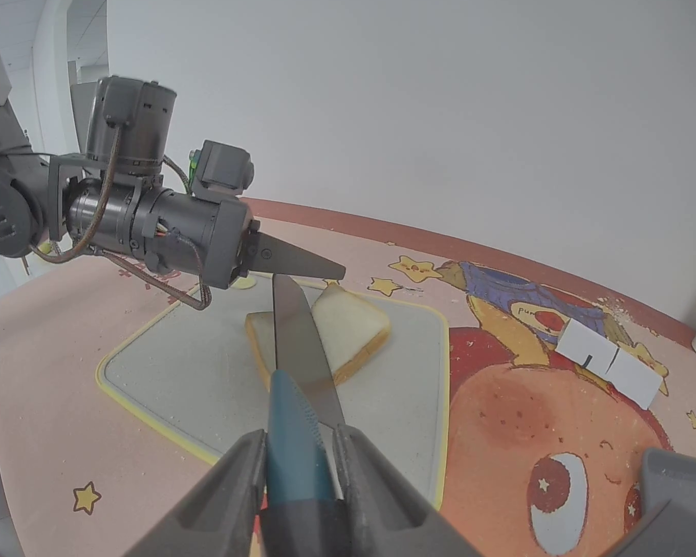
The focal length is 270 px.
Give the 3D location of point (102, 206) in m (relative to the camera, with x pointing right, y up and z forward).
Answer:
(-0.140, 0.046, 0.112)

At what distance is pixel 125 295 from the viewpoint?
24.2cm

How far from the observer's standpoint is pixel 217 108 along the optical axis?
566 mm

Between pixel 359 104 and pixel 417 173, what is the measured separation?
6.35 inches

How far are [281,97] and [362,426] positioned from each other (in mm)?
598

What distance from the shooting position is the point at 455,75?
1.145ft

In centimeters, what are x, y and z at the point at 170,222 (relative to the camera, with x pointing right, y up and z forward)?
(-10.8, 3.6, 14.0)

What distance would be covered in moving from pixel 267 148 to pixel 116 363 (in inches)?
21.40

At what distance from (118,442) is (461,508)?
0.674 feet

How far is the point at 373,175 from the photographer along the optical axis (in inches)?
19.03

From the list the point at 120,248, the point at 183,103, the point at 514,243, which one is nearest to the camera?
the point at 120,248

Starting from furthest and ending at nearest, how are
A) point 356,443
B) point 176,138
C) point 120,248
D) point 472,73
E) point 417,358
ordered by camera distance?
point 176,138, point 472,73, point 417,358, point 120,248, point 356,443

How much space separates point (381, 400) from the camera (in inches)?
6.51

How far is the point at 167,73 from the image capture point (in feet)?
1.894

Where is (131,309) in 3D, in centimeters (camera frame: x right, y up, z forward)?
(-22.7, -3.0, 22.3)

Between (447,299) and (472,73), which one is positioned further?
(472,73)

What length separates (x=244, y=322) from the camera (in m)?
0.222

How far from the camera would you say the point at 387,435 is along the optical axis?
143mm

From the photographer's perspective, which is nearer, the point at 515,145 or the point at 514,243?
the point at 515,145

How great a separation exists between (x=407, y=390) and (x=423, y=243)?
0.293m

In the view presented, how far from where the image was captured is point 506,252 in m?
0.429

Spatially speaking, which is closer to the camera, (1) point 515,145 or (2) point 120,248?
(2) point 120,248

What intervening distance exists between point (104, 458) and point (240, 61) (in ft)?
2.394
